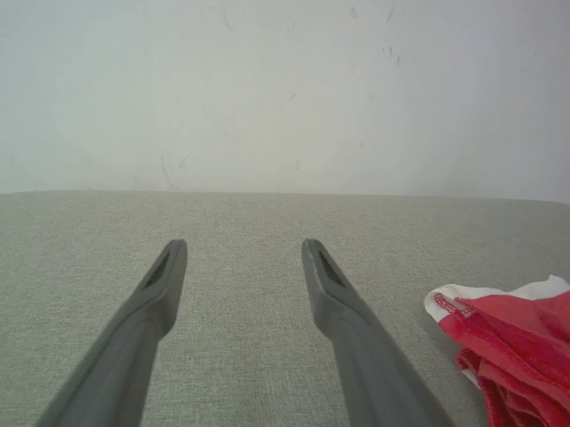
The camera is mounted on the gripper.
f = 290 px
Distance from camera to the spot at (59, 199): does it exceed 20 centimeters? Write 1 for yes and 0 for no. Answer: 1
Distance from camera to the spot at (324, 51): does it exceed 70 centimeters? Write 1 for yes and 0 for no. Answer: 0
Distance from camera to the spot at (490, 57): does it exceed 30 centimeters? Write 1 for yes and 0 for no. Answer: 1
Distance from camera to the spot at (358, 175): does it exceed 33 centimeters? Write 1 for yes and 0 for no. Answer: 1
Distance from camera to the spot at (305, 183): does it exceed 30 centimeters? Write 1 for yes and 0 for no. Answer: 1
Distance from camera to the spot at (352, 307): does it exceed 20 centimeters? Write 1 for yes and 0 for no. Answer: 0
